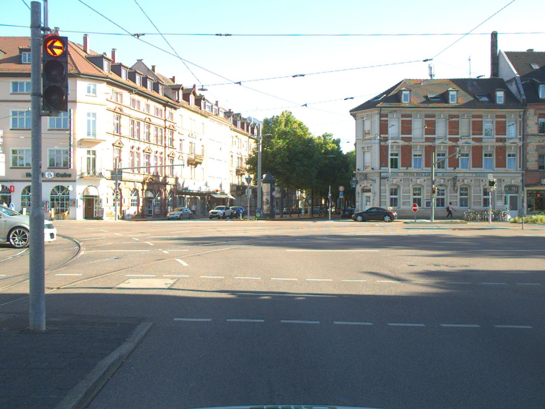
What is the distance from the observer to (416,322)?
23.5 ft

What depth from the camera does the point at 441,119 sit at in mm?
58497

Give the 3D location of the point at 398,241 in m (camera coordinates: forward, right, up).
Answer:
(20.78, 4.73, -1.33)

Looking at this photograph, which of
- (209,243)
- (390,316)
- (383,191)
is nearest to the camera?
(390,316)

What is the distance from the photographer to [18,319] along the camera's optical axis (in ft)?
21.8

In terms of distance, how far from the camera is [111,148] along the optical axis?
59802 millimetres

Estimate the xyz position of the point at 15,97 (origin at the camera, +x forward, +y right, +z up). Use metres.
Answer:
(56.59, -26.71, 10.54)

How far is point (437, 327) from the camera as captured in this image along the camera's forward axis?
23.1 feet

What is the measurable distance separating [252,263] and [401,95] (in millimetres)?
48826

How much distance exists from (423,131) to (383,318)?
53638 mm

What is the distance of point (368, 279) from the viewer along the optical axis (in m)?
10.9

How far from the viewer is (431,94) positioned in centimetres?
5984

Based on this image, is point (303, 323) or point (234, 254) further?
point (234, 254)

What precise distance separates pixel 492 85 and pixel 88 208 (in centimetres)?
4667

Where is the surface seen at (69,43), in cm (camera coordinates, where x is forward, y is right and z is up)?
(611, -227, 172)

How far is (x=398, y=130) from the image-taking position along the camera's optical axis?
58210 mm

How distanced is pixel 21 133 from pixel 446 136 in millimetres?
44339

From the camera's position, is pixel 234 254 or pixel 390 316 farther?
pixel 234 254

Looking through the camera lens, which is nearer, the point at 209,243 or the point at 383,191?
the point at 209,243

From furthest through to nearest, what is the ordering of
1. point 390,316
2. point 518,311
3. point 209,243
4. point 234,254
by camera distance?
1. point 209,243
2. point 234,254
3. point 518,311
4. point 390,316

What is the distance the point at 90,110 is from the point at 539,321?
56.1 meters

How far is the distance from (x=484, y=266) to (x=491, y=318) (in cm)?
616

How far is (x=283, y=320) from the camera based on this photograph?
720 cm
